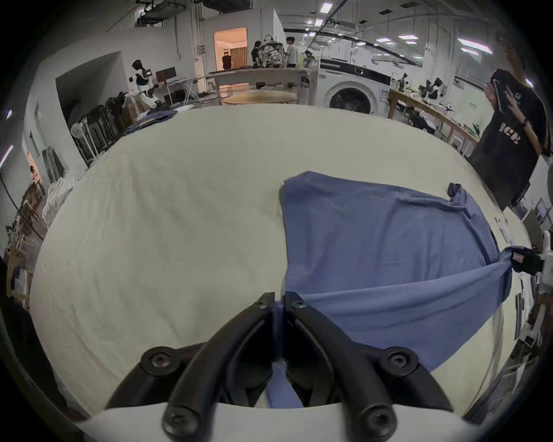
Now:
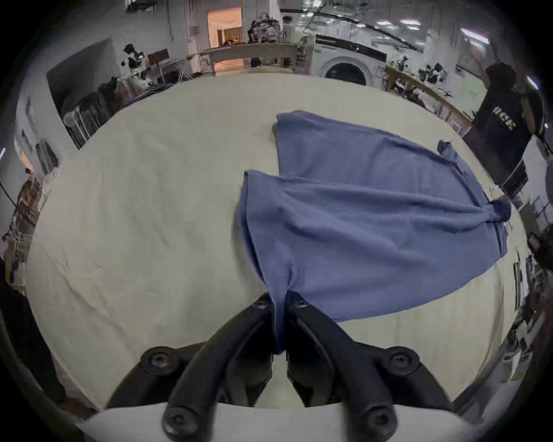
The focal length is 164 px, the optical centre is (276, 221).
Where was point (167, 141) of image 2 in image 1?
[163, 202]
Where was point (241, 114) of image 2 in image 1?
[243, 168]
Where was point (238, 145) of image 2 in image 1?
[240, 220]
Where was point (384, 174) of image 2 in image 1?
[396, 247]
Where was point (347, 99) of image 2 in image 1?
[356, 138]
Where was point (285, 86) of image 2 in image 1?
[290, 124]
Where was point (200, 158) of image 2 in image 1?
[200, 237]
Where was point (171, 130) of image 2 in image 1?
[167, 185]
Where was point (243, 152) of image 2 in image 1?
[246, 232]
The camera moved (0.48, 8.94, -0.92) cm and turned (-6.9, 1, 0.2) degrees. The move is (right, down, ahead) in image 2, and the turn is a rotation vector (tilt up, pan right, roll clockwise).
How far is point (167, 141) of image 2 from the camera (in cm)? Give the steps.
Match in image 1: (163, 202)
Lens distortion: too large to triangulate
Depth by eye ≈ 24.0 cm
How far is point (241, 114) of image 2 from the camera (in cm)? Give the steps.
Match in image 1: (243, 168)
Lens distortion: too large to triangulate
Depth by eye ≈ 29.2 cm
